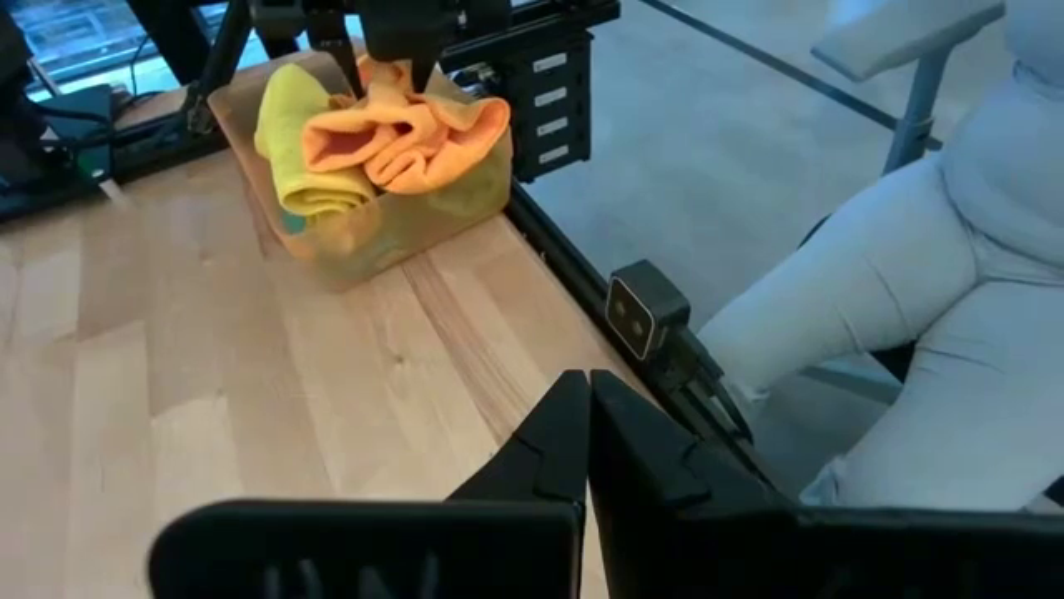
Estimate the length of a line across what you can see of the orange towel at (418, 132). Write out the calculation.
True size ≈ 10.9 cm
Edges: (332, 110), (488, 151)
Apparent size = √((488 − 332)² + (151 − 110)²) = 161 px
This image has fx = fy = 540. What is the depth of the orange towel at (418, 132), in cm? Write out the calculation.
Depth = focal length × true size ÷ apparent size = 540 × 10.9 ÷ 161 = 36.6 cm
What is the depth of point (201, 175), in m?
0.529
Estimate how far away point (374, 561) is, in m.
0.035
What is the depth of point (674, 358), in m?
0.316
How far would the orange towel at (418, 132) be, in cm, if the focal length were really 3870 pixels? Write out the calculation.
Depth = focal length × true size ÷ apparent size = 3870 × 10.9 ÷ 161 = 262.0 cm
